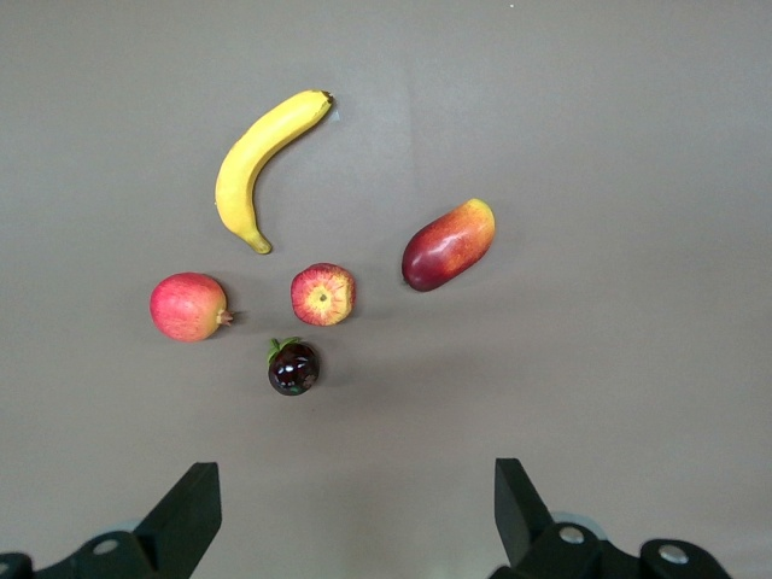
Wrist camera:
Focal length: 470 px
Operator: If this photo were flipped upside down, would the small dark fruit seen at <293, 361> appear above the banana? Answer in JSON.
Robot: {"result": "yes"}
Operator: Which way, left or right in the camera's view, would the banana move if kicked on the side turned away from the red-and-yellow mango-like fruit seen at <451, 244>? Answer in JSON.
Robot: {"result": "right"}
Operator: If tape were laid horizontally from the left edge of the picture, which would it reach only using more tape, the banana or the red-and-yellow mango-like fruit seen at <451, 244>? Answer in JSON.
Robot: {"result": "the red-and-yellow mango-like fruit"}
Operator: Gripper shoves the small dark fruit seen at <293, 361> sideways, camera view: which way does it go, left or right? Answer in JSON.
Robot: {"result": "left"}
